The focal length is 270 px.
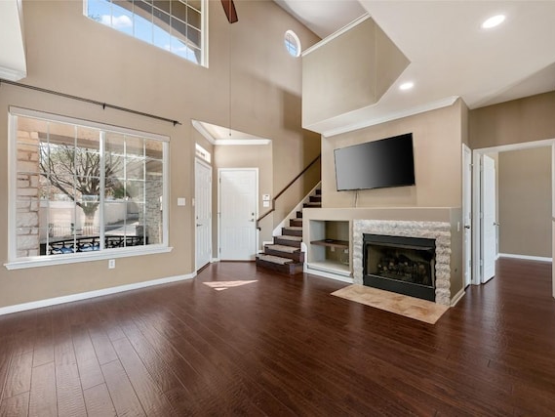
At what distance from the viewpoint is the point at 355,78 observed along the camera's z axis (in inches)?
159

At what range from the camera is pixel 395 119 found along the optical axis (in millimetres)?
4269

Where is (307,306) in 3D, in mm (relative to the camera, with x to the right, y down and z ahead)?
(366, 1202, 3278)

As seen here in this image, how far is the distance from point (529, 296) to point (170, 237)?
5221 mm

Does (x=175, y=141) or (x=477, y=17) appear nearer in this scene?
(x=477, y=17)

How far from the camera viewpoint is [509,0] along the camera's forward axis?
197 cm

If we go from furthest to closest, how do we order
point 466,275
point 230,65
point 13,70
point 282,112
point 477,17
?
point 282,112
point 230,65
point 466,275
point 13,70
point 477,17

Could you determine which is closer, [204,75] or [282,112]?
[204,75]

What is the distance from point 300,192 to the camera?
657cm

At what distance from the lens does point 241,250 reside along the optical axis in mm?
6074

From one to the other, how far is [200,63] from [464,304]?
5.53 metres

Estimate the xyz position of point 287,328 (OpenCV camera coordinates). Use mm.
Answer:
(92, 1196, 2648)

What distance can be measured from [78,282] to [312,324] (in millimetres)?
3044

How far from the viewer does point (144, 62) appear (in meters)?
4.00

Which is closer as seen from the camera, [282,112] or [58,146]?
[58,146]

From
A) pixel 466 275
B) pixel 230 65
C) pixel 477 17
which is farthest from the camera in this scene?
pixel 230 65

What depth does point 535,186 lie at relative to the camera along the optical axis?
6145 millimetres

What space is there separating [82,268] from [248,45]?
16.7ft

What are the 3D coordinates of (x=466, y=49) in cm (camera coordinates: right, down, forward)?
(180, -152, 259)

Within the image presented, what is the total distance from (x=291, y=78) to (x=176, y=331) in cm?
597

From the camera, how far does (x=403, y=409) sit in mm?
1591

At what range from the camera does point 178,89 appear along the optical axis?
172 inches

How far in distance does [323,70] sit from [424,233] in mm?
3083
